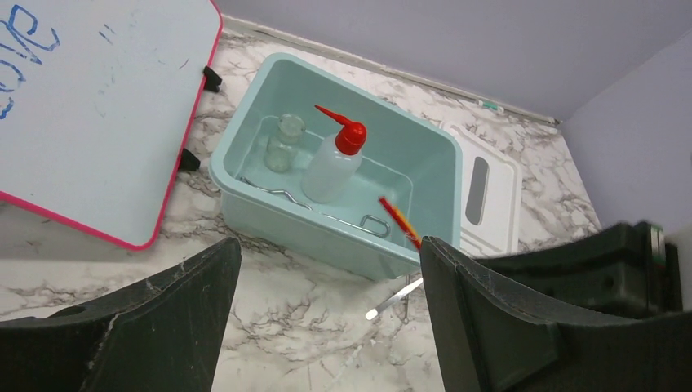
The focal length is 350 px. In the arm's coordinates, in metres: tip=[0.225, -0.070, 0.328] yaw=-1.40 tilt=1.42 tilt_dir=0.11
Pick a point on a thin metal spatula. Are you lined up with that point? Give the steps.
Thin metal spatula: pixel (396, 298)
Where the gripper would land, going straight down: (234, 348)
Offset right in the image ≈ 0.217 m
Offset up in the image ≈ 0.079 m
Image right, in the arm's axes = (cos(yaw), sin(yaw)) = (cos(-1.40), sin(-1.40)) = (0.170, -0.985)
Image up, in the arm's axes = (-sin(yaw), cos(yaw)) = (0.985, 0.170)
Move = offset right * image right + offset up * image up = 0.217 * (0.170, -0.985) + 0.079 * (0.985, 0.170) = (0.115, -0.200) m
Goal = tip + move = (0.225, -0.070) + (0.115, -0.200) = (0.340, -0.270) m
Length of the move = sqrt(0.115^2 + (-0.200)^2) = 0.231 m
Lined up (within 0.02 m)? 0.231 >= 0.02, so no
